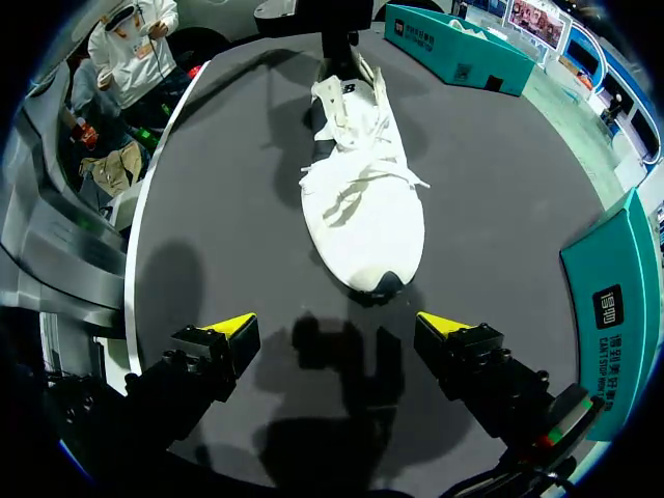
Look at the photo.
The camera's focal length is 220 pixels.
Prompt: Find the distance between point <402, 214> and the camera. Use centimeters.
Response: approx. 16 cm

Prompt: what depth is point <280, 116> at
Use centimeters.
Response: approx. 31 cm

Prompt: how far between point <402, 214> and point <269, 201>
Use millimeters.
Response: approx. 158 mm

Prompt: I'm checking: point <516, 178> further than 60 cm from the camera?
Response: no

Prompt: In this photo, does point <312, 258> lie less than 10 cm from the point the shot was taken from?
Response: no

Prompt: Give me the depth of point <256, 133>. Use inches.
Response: approx. 12 in

